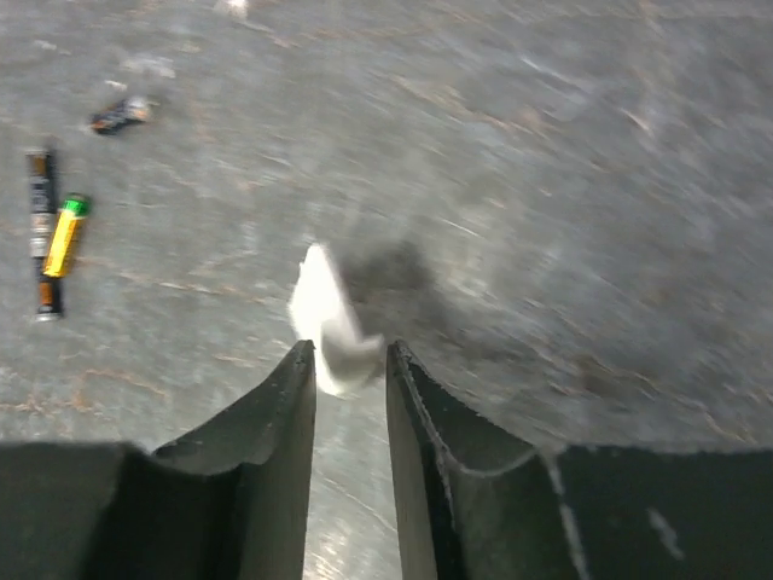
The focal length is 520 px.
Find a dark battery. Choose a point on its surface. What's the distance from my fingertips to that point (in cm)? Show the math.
Where the fingertips would meet: pixel (350, 350), depth ~ 15.0 cm
Dark battery: pixel (40, 156), depth ~ 25.1 cm
Forward = object depth - fingertip depth = 25.1 - 15.0 = 10.1 cm
Right of the fingertips ~ -15.1 cm
Down from the fingertips ~ -8.2 cm
Distance = sqrt(forward**2 + right**2 + down**2) = sqrt(10.1**2 + (-15.1)**2 + (-8.2)**2) = 19.9 cm
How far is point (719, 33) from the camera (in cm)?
11.5
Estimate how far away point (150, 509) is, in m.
0.04
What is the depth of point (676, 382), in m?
0.12
